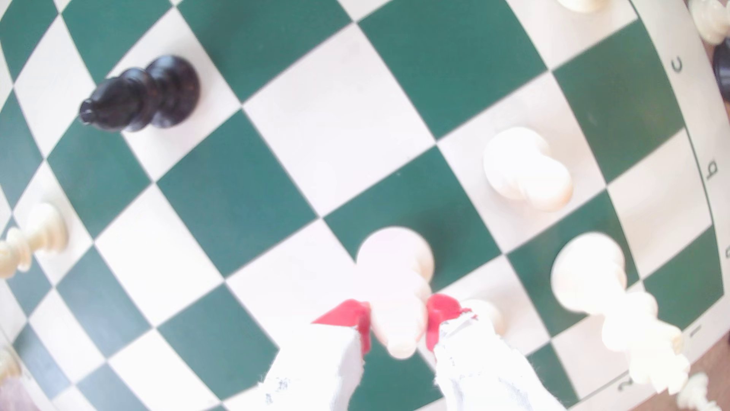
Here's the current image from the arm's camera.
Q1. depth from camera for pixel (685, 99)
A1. About 0.112 m

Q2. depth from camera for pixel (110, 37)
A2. About 0.108 m

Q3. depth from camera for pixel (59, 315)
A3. About 0.139 m

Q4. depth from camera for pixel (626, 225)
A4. About 0.125 m

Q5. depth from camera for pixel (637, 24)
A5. About 0.106 m

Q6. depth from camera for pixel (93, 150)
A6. About 0.119 m

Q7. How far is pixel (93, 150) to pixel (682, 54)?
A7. About 0.186 m

